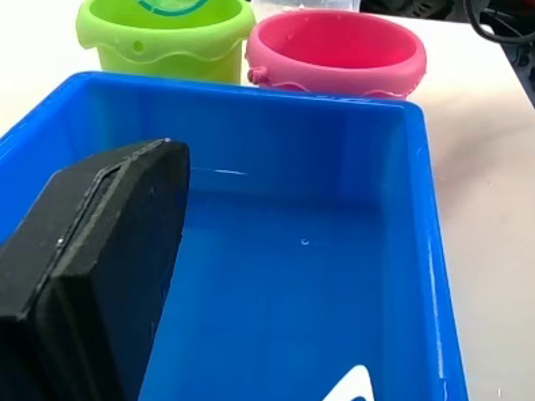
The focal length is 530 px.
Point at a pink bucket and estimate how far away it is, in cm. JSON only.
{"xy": [330, 51], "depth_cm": 36.9}
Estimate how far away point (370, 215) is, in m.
0.32
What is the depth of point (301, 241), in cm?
29.7
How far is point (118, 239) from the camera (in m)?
0.06
